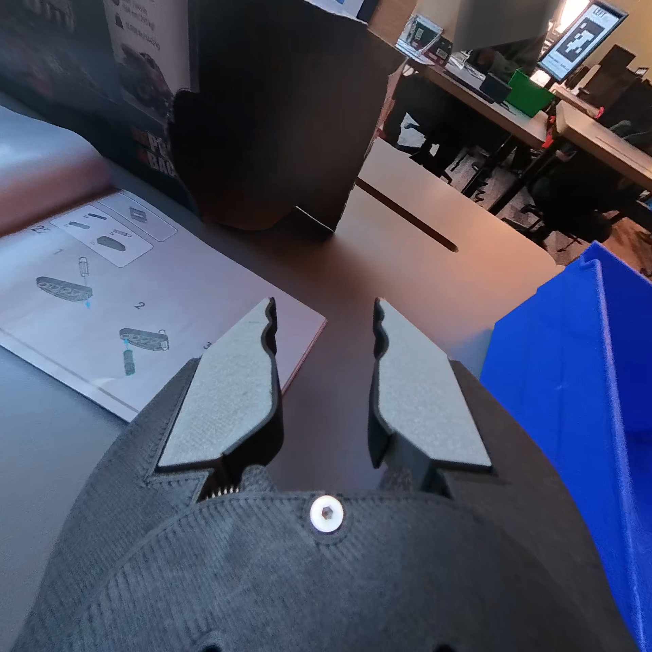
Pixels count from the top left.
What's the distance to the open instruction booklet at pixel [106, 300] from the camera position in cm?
16.7
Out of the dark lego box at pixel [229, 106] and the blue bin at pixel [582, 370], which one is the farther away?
dark lego box
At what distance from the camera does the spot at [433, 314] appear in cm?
26.6
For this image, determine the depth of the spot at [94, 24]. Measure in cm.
15.8
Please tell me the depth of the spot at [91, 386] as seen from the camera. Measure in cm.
14.1
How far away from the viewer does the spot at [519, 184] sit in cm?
152.0
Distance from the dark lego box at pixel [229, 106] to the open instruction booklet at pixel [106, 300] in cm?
14.4
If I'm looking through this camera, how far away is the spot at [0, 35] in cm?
19.0
